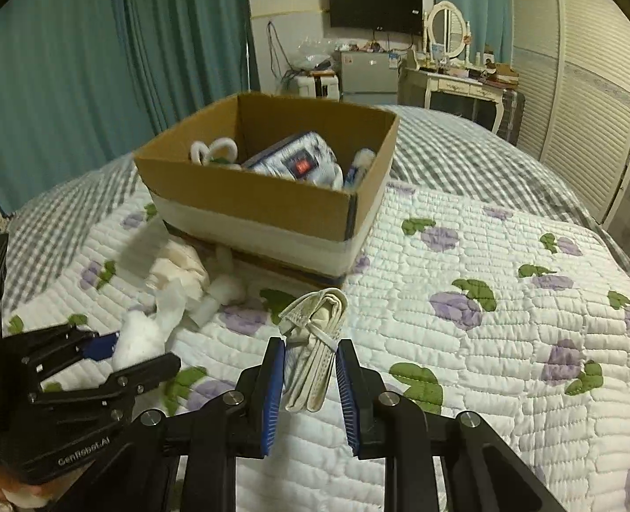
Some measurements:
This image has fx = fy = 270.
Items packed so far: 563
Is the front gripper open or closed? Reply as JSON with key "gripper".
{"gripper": "open"}
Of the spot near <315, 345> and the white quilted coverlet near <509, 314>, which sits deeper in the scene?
Looks like the white quilted coverlet.
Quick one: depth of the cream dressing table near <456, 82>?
Somewhere near 57.0 inches.
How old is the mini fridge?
Can't tell from the photo
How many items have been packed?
563 items
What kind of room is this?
A bedroom
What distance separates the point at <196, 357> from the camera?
7.2 inches or so.
